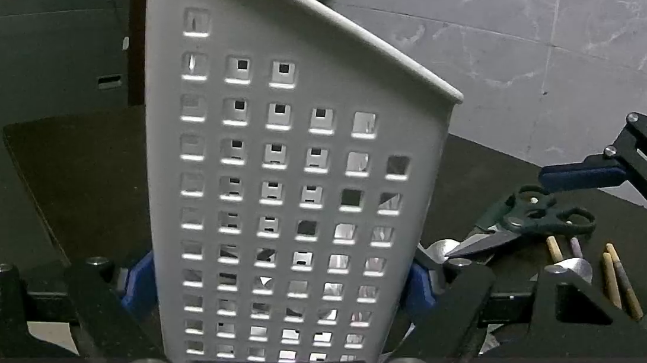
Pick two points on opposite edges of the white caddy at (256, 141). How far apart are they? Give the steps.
Actual size ~ 7.1 cm
Edge pixels: (147, 143), (445, 139)
Apparent size = sqrt((445 - 147)**2 + (143 - 139)**2) = 298 px
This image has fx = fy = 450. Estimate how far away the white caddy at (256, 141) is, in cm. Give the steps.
Distance from the camera = focal length * actual size / apparent size = 450 * 7.1 / 298 = 10.7 cm
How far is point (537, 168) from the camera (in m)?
0.459
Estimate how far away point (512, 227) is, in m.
0.287
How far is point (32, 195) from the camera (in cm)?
30.6
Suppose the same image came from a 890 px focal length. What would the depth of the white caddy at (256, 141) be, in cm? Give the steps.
Distance from the camera = focal length * actual size / apparent size = 890 * 7.1 / 298 = 21.2 cm
